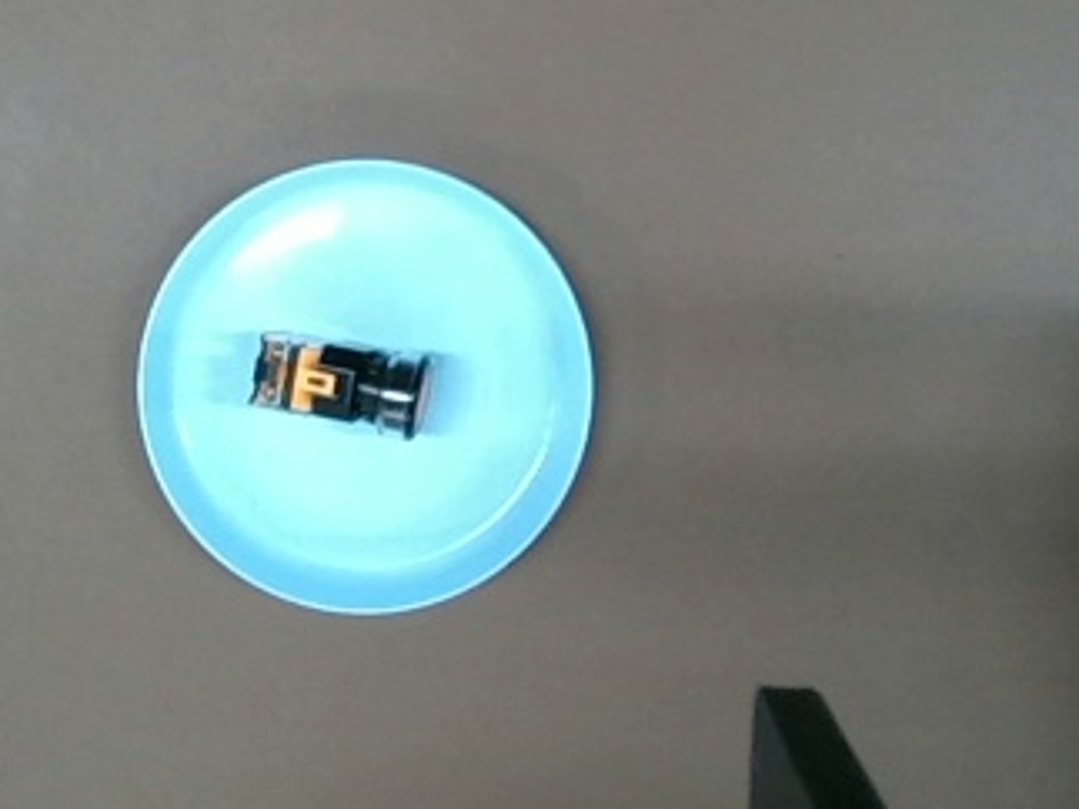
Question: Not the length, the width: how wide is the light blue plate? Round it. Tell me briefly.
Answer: Something like 19 centimetres.

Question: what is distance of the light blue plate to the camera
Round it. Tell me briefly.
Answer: 54 centimetres from the camera.

